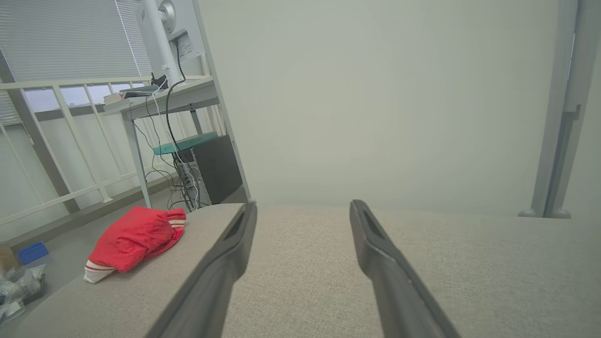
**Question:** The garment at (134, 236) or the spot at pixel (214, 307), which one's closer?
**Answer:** the spot at pixel (214, 307)

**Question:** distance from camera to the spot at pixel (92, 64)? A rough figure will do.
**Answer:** 197 centimetres

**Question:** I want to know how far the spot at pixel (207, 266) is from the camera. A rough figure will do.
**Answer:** 7 centimetres

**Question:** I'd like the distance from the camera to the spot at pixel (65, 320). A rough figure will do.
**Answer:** 34 centimetres

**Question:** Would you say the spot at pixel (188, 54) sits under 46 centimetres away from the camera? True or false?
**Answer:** false

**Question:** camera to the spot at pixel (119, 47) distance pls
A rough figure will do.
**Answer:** 215 centimetres

